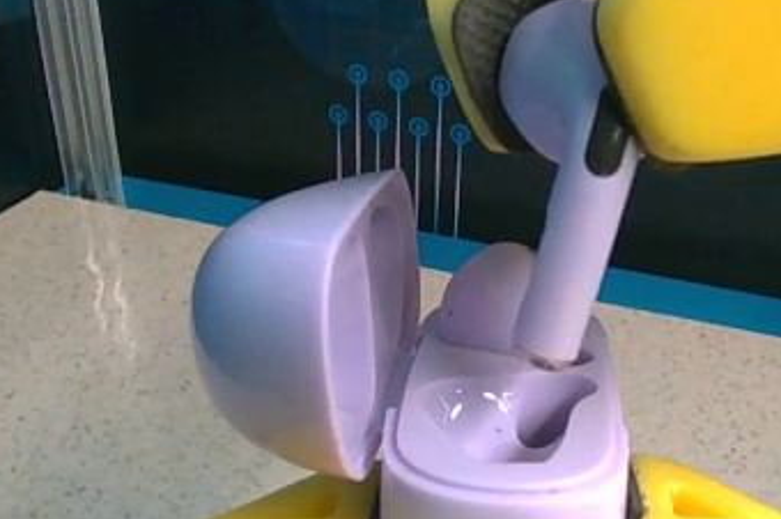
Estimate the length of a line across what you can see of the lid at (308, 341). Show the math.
Physical span ≈ 2.5 cm
Endpoints: (298, 191), (318, 468)
Span in the image = √((318 - 298)² + (468 - 191)²) = 278 px
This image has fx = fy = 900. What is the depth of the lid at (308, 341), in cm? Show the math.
Distance from the camera = focal length · physical span / span in the image = 900 · 2.5 / 278 = 8.1 cm
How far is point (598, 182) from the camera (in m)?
0.071
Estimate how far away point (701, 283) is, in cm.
72.8
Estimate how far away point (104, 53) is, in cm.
81.1
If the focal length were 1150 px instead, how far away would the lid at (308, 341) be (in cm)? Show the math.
Distance from the camera = focal length · physical span / span in the image = 1150 · 2.5 / 278 = 10.3 cm
